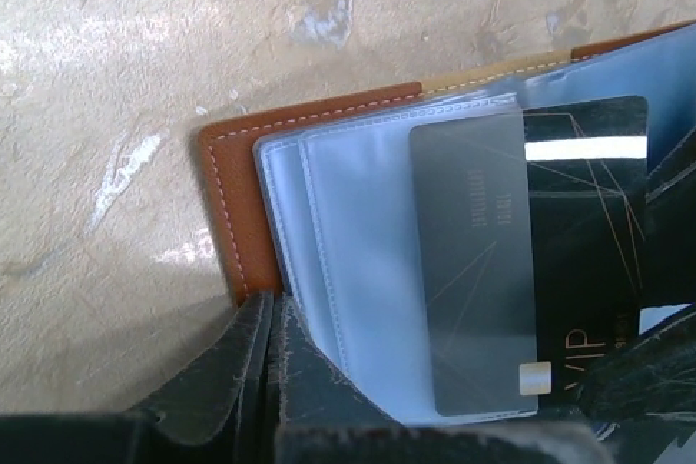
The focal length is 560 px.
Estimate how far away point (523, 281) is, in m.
0.14
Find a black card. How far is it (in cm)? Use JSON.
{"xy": [530, 196], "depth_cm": 13.4}
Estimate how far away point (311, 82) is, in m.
0.16
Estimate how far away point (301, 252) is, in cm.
14.2
